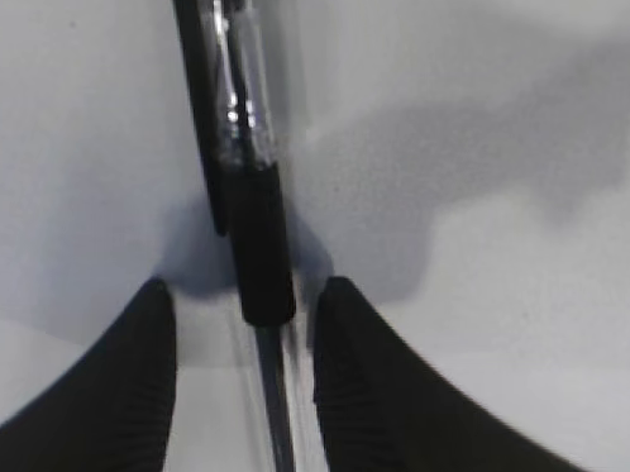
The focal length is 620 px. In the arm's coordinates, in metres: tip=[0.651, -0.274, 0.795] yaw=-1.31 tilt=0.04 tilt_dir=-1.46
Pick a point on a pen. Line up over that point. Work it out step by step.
Pen: at (248, 180)
Going straight down, the gripper lands at: (241, 297)
Error right in the image ≈ 0.000 m
Error up in the image ≈ 0.028 m
Image right, in the arm's axes = (cos(yaw), sin(yaw)) = (cos(-1.31), sin(-1.31)) = (0.258, -0.966)
Image up, in the arm's axes = (-sin(yaw), cos(yaw)) = (0.966, 0.258)
Move = error right · image right + error up · image up = 0.000 · (0.258, -0.966) + 0.028 · (0.966, 0.258) = (0.027, 0.007) m
Goal = tip + move = (0.651, -0.274) + (0.027, 0.007) = (0.678, -0.267) m
Distance to move = √(0.027² + 0.007²) = 0.028 m
Lined up to begin with (within 0.02 m)? 0.028 ≥ 0.02, so no
